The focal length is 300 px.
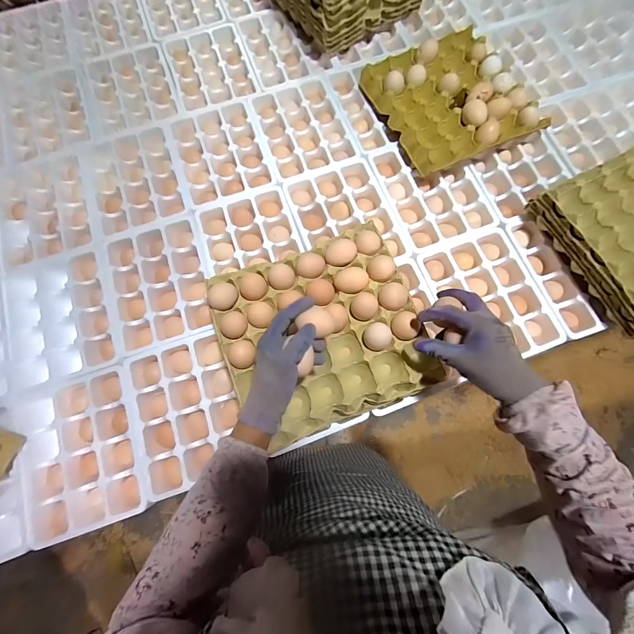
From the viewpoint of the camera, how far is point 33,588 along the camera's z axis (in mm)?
1376

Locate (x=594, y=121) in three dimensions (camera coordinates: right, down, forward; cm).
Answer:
(58.4, -41.1, 63.4)

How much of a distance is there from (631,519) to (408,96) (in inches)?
28.48

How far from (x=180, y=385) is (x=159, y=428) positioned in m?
0.079

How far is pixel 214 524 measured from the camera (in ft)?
0.957

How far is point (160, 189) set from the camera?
2.053 feet

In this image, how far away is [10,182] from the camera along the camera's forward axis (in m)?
0.605

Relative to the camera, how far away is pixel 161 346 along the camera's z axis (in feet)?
1.730

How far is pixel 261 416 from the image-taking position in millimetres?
336

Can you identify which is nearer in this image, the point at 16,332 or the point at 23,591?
the point at 16,332

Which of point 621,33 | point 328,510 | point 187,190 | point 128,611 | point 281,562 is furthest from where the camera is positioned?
point 621,33

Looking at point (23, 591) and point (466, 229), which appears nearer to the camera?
point (466, 229)

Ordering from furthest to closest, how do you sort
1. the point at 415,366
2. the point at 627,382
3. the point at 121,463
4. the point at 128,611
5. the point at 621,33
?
the point at 627,382 → the point at 621,33 → the point at 121,463 → the point at 415,366 → the point at 128,611

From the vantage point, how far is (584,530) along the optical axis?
0.296m

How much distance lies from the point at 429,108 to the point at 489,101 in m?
0.115

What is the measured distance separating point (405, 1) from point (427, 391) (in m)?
0.842

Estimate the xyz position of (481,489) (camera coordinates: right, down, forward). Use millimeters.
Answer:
(679, 708, 1237)

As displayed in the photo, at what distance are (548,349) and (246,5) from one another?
1.015 meters

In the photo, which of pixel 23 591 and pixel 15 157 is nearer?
pixel 15 157

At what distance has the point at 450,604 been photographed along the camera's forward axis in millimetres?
191

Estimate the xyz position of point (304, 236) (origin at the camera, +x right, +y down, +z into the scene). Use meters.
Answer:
(-0.024, -0.156, 0.578)

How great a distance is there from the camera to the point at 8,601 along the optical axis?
1347 millimetres

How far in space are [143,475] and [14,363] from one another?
0.308m
